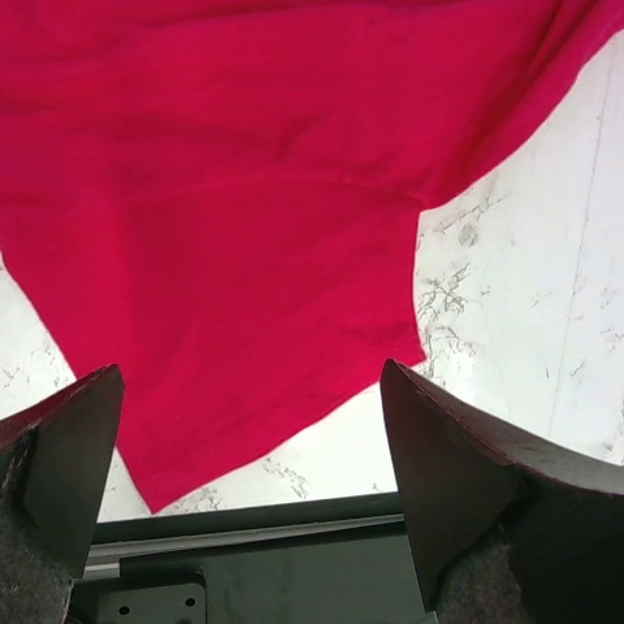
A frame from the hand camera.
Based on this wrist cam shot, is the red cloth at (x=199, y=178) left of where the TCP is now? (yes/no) Yes
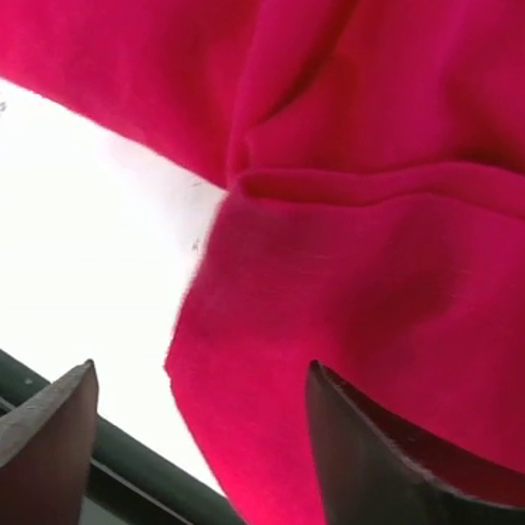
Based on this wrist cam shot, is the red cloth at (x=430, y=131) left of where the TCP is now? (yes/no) No
